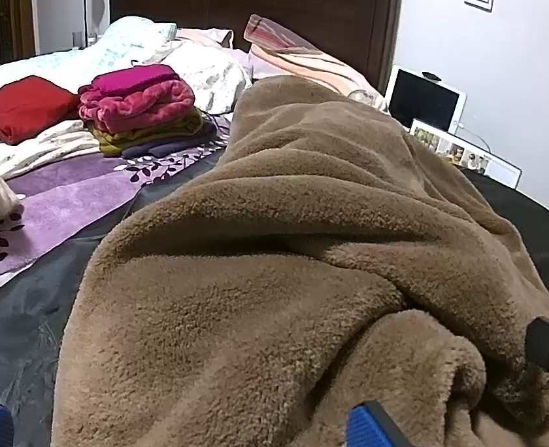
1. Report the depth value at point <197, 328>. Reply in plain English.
The camera sees point <197, 328> at a depth of 119 mm.
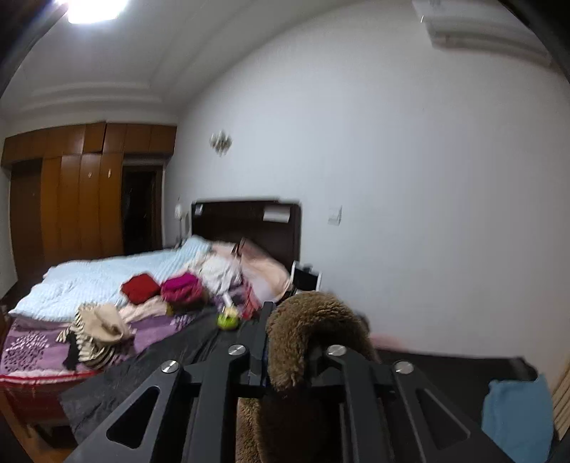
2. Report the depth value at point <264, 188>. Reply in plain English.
The camera sees point <264, 188> at a depth of 1619 mm.
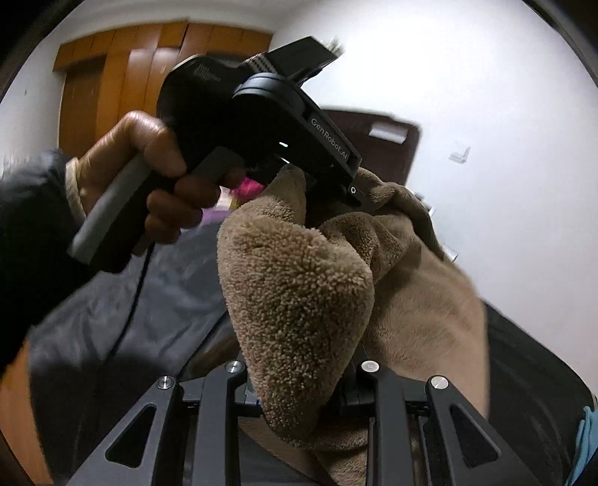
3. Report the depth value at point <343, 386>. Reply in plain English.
The camera sees point <343, 386> at a depth of 77 mm.
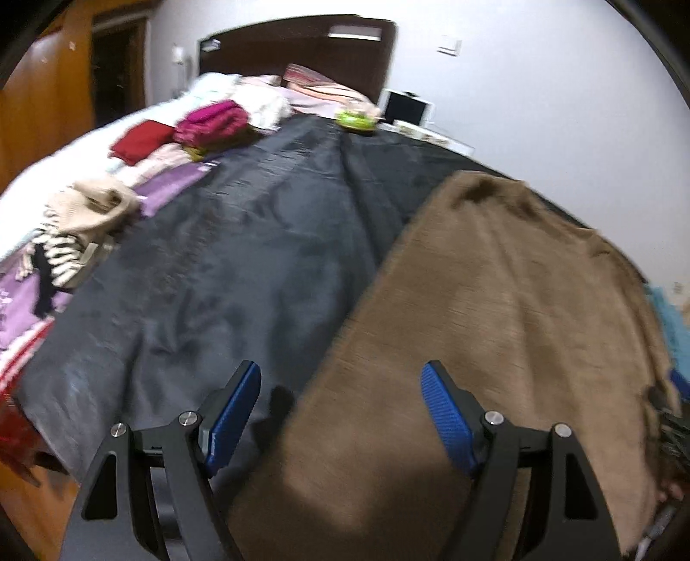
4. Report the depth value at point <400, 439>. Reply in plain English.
The camera sees point <400, 439> at a depth of 111 mm.
